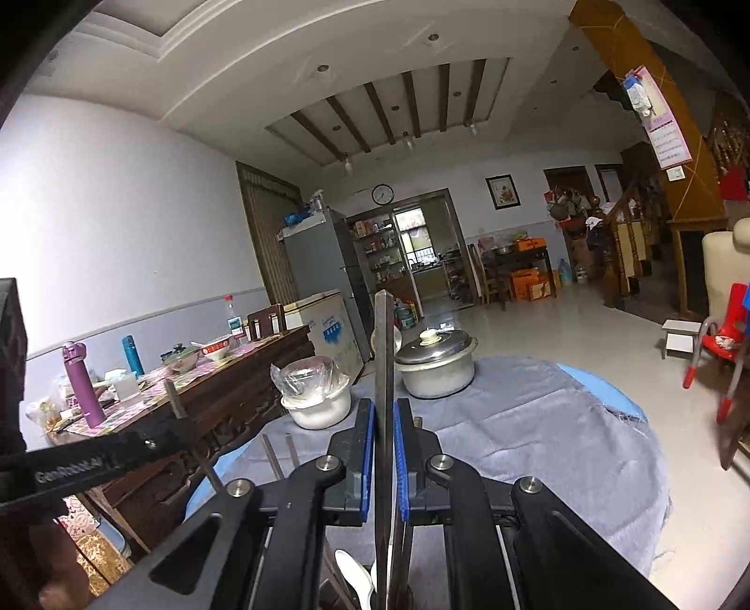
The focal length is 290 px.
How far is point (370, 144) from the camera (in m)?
3.45
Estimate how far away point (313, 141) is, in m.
2.88
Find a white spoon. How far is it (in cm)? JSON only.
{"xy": [352, 570], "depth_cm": 16.2}
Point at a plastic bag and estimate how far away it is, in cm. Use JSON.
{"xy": [308, 380], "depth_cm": 62.9}
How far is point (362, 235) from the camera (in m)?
4.75
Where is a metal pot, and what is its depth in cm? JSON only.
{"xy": [436, 365], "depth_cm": 60.1}
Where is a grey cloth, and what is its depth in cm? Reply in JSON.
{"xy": [524, 418], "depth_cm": 45.1}
